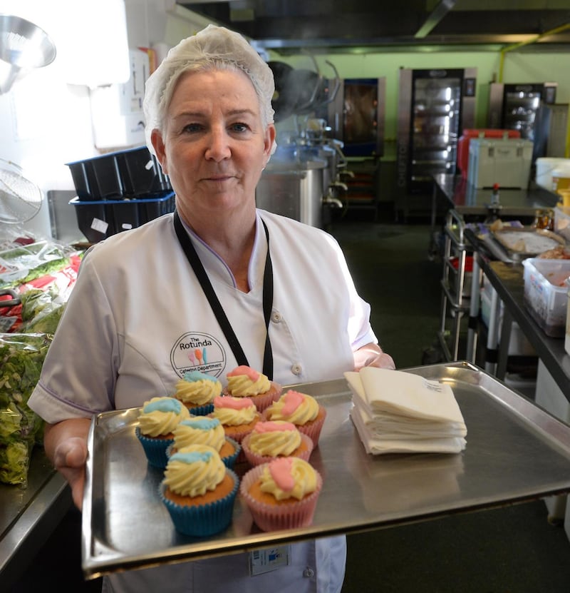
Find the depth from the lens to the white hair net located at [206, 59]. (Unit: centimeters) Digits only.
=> 106
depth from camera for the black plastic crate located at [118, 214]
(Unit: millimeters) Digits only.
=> 1744
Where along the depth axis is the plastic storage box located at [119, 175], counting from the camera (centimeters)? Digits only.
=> 180
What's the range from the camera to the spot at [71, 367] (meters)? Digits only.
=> 1.04
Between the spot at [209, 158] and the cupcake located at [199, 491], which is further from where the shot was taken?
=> spot at [209, 158]
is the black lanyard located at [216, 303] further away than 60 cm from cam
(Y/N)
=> Y.
